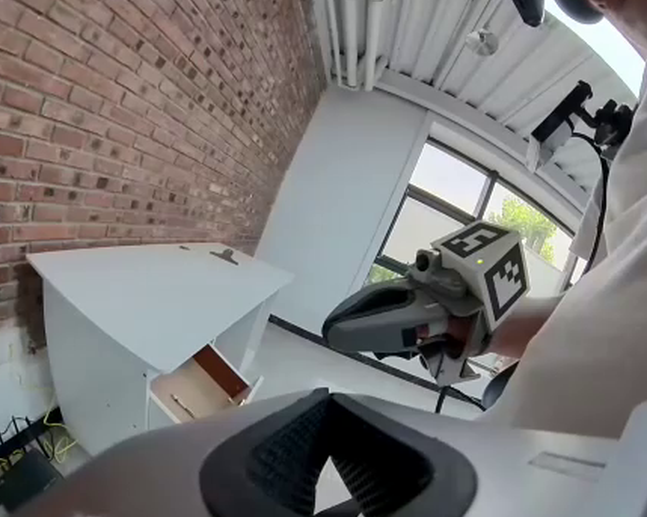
What is the distance between the camera and the point at (225,137), in metres?
=> 1.21 meters
Need depth of the point at (426,238) from the camera. [metres]
=> 2.62 meters
If I'm looking through this camera, how far away is the point at (314,148), in metres?
=> 2.35 meters
